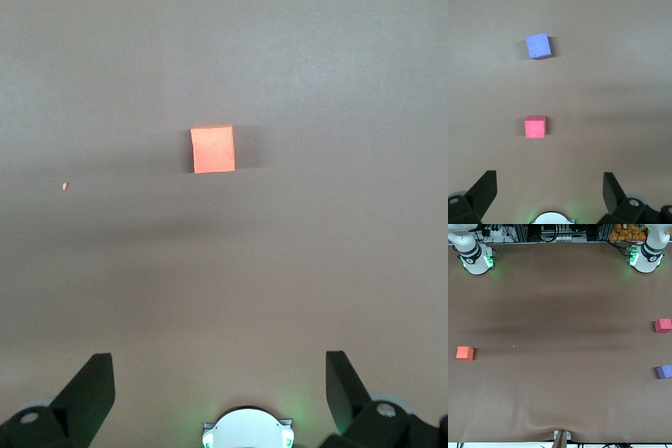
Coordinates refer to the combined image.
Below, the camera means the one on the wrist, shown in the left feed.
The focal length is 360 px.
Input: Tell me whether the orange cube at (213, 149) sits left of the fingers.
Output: Yes.
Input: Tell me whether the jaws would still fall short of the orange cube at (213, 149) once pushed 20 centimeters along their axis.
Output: Yes.
